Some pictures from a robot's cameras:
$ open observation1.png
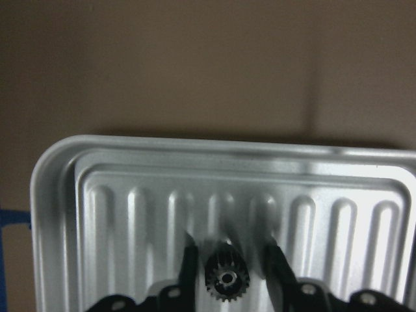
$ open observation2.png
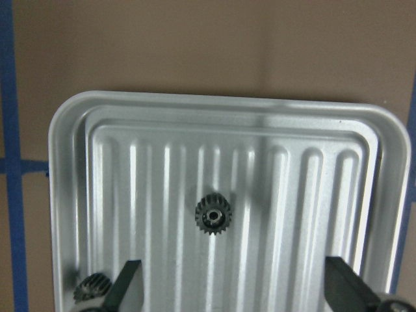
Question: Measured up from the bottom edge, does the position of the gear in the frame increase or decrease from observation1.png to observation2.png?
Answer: Increase.

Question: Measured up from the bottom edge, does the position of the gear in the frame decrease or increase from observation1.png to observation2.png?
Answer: Increase.

